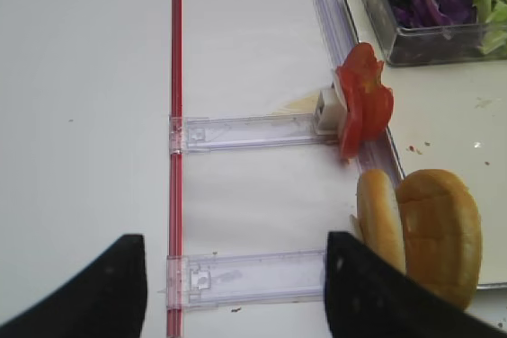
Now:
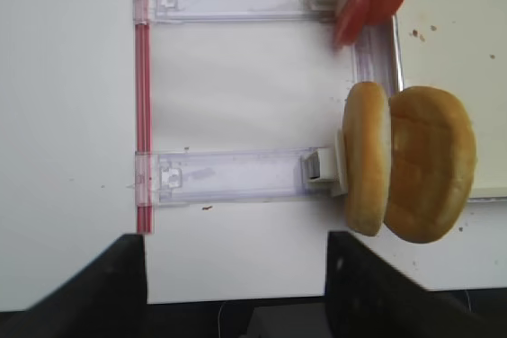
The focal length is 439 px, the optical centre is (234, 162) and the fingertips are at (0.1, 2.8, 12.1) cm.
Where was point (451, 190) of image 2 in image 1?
[463, 246]
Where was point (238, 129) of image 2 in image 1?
[262, 234]
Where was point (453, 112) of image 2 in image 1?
[449, 179]
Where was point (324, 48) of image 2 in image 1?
[332, 165]
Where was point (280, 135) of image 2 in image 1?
[299, 237]
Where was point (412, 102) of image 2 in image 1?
[413, 184]
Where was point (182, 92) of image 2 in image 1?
[210, 205]
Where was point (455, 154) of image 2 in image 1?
[458, 213]
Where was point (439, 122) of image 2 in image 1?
[438, 192]
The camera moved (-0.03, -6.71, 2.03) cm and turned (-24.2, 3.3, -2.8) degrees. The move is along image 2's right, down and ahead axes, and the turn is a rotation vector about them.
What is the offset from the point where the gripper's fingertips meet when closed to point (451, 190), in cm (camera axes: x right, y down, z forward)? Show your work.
Match in image 1: (463, 246)
Lens distortion: small
Without the rotation = (463, 246) rotated by (24.2, -3.3, 2.8) degrees = (433, 68)
Parallax in y = 68 - 190 = -122 px
Pixels from centre = 68 - 162 = -94 px
Depth = (focal length * move down - pixels from centre * move ahead) / parallax = (439 * (-6.71) - (-94) * 2.03) / (-122) = (-2945.69 - (-190.82)) / (-122) = -2754.87 / (-122) = 22.6 cm
Right of the camera = (x - centre x) * depth / focal length = (451 - 234) * 22.6 / 439 = 11.2 cm
Down from the camera = (y - centre y) * depth / focal length = (190 - 162) * 22.6 / 439 = 1.4 cm
Offset = (right, down, depth) - fingertips = (11.2, 1.4, 22.6) - (0.1, 2.8, 12.1) = (11.1, -1.4, 10.5) cm
Between the fingers? no
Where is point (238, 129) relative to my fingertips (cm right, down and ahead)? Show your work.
Match in image 1: (262, 234)
Lens distortion: small
Without the rotation = (262, 234) rotated by (24.2, -3.3, 2.8) degrees = (238, 46)
Parallax in y = 46 - 129 = -83 px
Pixels from centre = 46 - 162 = -116 px
Depth = (focal length * move down - pixels from centre * move ahead) / parallax = (439 * (-6.71) - (-116) * 2.03) / (-83) = (-2945.69 - (-235.48)) / (-83) = -2710.21 / (-83) = 32.7 cm
Right of the camera = (x - centre x) * depth / focal length = (238 - 234) * 32.7 / 439 = 0.3 cm
Down from the camera = (y - centre y) * depth / focal length = (129 - 162) * 32.7 / 439 = -2.5 cm
Offset = (right, down, depth) - fingertips = (0.3, -2.5, 32.7) - (0.1, 2.8, 12.1) = (0.2, -5.3, 20.6) cm
Between the fingers? no
